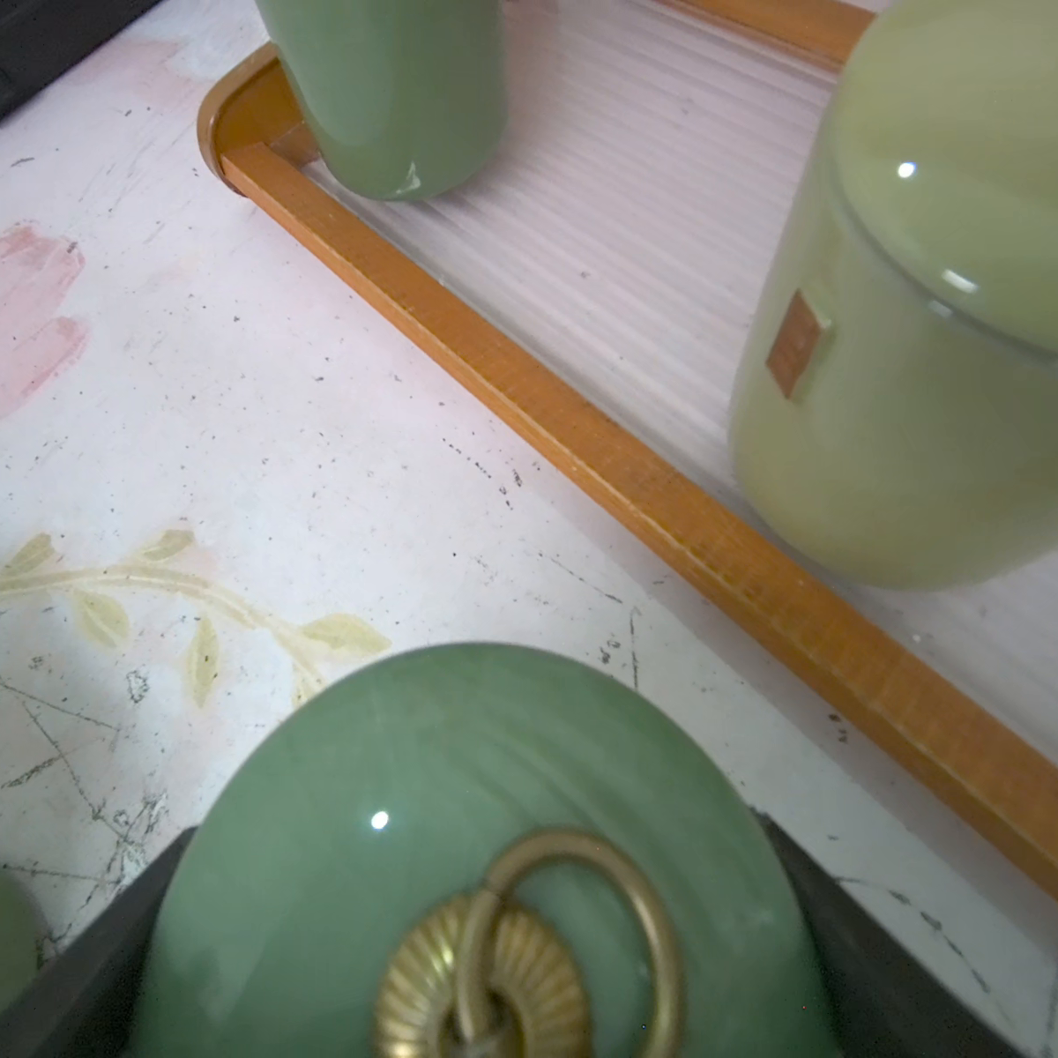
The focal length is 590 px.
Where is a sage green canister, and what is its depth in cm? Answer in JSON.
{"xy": [398, 75], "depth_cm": 17.7}
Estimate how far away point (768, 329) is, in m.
0.12
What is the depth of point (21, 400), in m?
0.25
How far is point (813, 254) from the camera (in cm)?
9.7
